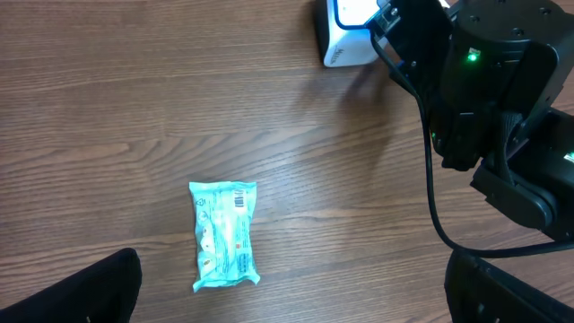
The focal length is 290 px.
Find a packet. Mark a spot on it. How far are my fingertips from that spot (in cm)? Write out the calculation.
Where the fingertips would meet: pixel (285, 265), depth ~ 9.5 cm
Packet: pixel (224, 198), depth ~ 37.1 cm
Forward = object depth - fingertip depth = 37.1 - 9.5 = 27.6 cm
Right of the fingertips ~ -8.1 cm
Down from the fingertips ~ 1.2 cm
Straight-line distance = sqrt(forward**2 + right**2 + down**2) = sqrt(27.6**2 + (-8.1)**2 + 1.2**2) = 28.8 cm
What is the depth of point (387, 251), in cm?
41.1
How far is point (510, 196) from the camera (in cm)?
21.0
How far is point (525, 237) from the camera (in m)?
0.455
